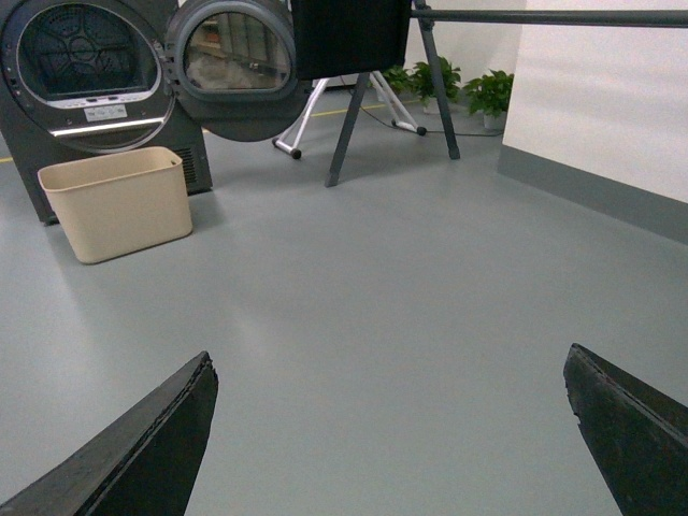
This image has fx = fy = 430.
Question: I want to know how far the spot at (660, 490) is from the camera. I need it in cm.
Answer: 7.3 cm

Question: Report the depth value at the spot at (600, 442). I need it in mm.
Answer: 87 mm

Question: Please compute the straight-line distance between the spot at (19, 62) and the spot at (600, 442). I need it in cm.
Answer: 161.5 cm

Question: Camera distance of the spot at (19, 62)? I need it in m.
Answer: 1.215 m

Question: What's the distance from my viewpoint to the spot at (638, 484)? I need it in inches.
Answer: 3.1 in

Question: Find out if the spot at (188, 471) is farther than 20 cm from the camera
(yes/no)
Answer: no

